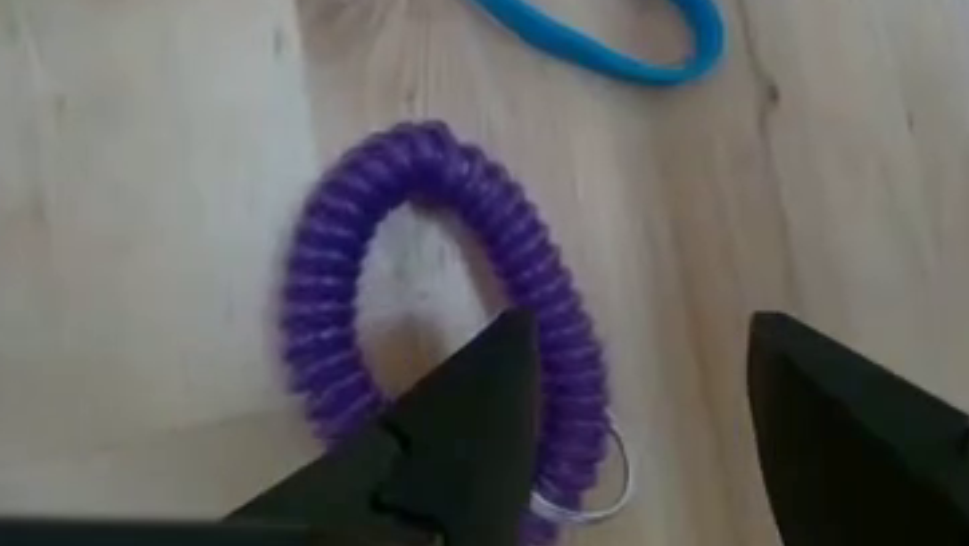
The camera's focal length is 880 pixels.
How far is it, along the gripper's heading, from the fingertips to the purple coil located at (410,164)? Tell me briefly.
About 0.9 in, forward only.
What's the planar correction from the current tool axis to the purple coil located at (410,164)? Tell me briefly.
Approximately 1.3 in left and 0.6 in up.
